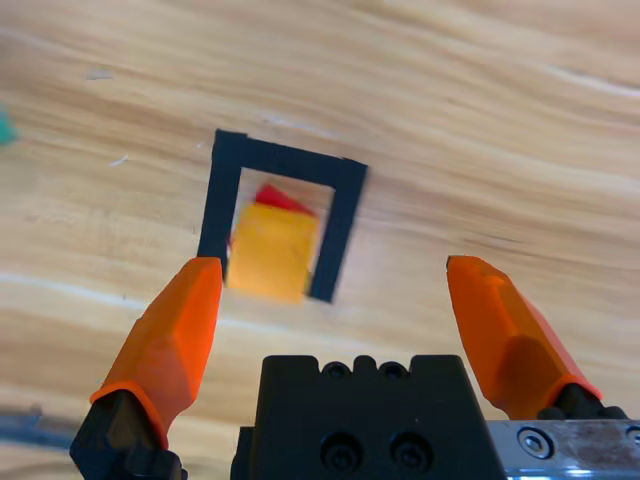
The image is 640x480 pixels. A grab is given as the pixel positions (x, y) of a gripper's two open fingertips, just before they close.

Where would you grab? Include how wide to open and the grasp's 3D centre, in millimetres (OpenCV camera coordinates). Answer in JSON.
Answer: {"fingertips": [[219, 231], [328, 253]], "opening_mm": 62, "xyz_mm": [-25, -3, 221]}

